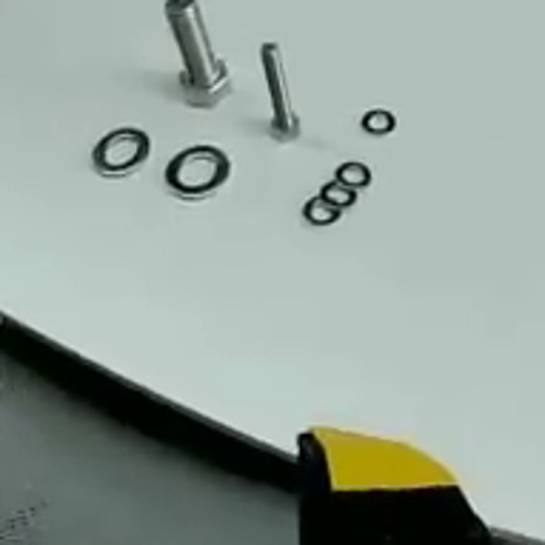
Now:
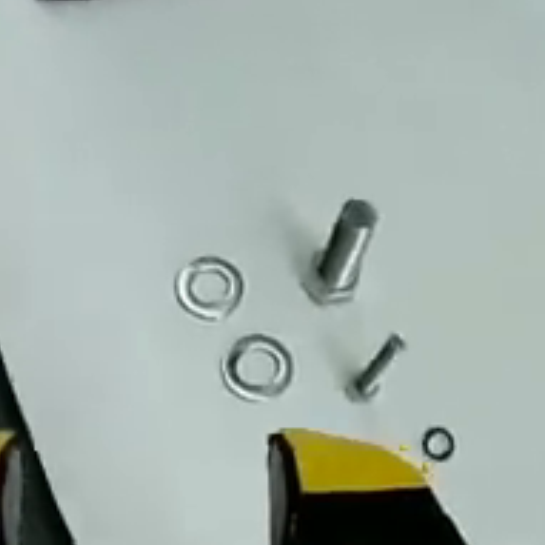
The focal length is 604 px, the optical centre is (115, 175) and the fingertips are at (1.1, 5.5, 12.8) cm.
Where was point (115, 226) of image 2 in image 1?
[20, 165]
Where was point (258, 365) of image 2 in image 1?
[196, 170]
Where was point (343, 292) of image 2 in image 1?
[219, 83]
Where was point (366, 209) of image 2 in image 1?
out of view
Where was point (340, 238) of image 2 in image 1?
[184, 40]
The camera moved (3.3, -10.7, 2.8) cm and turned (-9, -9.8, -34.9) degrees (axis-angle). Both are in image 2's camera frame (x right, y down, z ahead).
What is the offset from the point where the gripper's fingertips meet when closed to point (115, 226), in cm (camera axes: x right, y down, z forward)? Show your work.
Same point in image 1: (20, 165)
Lens distortion: small
With the camera's turn undone = (20, 165) rotated by (9, 9.8, 34.9) degrees = (169, 52)
Disparity in y = 52 - 226 = -174 px
Pixels from centre = 52 - 175 = -123 px
Depth = (focal length * move down - pixels from centre * move ahead) / disparity = (604 * (-10.7) - (-123) * 2.8) / (-174) = (-6462.8 - (-344.4)) / (-174) = -6118.4 / (-174) = 35.2 cm
Right of the camera = (x - centre x) * depth / focal length = (115 - 115) * 35.2 / 604 = 0.0 cm
Down from the camera = (y - centre y) * depth / focal length = (226 - 175) * 35.2 / 604 = 3.0 cm
From the fingertips = (right, down, depth) - fingertips = (0.0, 3.0, 35.2) - (1.1, 5.5, 12.8) = (-1.1, -2.5, 22.4) cm
Is that point where the fingertips would close? no
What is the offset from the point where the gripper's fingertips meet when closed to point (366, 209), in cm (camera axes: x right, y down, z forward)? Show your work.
Same point in image 1: out of view, so can't triangulate
Depth ~ 26.7 cm
Right of the camera ~ 11.8 cm
Down from the camera ~ 1.6 cm
From the fingertips = (right, down, depth) - fingertips = (11.8, 1.6, 26.7) - (1.1, 5.5, 12.8) = (10.7, -3.9, 13.9) cm
Is that point where the fingertips would close? no
